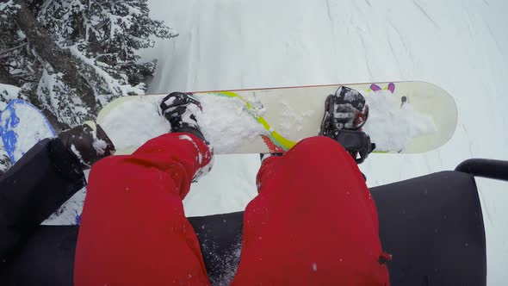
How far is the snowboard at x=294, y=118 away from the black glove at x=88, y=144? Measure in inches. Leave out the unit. 31.3
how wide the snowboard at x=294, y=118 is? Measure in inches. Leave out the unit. 10.1
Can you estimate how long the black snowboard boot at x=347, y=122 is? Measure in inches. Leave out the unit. 11.9
